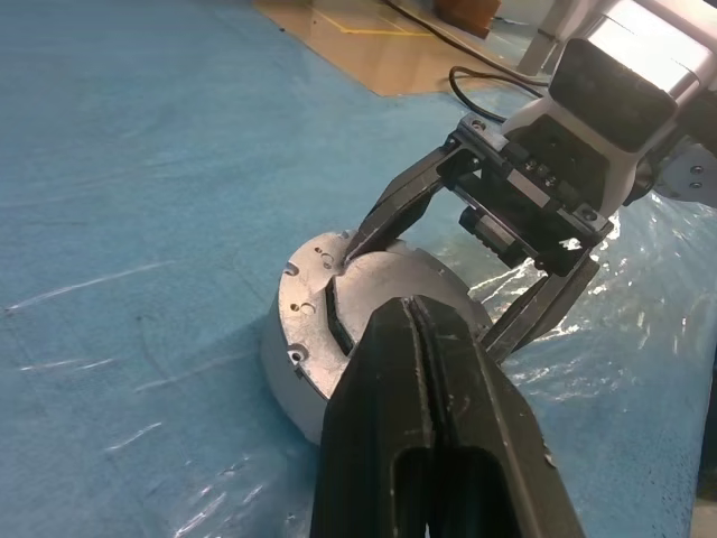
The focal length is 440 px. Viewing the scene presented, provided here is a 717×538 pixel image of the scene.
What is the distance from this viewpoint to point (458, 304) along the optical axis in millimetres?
179

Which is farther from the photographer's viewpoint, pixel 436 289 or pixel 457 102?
pixel 457 102

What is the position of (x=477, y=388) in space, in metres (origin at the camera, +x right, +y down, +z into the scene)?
(0.018, 0.017, 0.065)

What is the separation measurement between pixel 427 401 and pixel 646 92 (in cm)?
12.9

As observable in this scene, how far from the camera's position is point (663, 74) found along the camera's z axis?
0.130 m

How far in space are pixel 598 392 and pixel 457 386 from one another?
0.681ft

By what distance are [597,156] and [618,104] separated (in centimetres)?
2.6

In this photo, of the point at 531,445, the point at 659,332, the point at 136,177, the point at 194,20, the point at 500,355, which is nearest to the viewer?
the point at 531,445

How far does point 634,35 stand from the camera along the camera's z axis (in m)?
0.133

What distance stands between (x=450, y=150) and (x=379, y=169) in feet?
0.478

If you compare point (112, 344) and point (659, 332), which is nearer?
point (112, 344)

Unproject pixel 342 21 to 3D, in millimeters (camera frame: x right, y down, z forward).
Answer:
(-22, -345, 595)

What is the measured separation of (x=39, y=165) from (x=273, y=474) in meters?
0.195

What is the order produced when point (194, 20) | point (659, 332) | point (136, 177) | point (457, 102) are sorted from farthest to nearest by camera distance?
1. point (457, 102)
2. point (194, 20)
3. point (659, 332)
4. point (136, 177)

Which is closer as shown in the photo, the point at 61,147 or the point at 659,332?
the point at 61,147

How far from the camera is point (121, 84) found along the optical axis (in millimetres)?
305

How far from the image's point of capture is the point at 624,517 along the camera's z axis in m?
0.183

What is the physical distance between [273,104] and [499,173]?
235 mm

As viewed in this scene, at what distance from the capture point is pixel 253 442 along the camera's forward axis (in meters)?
0.159

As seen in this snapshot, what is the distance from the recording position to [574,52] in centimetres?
14.2

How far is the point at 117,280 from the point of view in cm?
18.5

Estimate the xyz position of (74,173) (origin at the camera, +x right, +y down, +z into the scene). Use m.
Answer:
(-0.146, -0.052, 0.224)

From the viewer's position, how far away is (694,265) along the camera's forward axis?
39.9cm
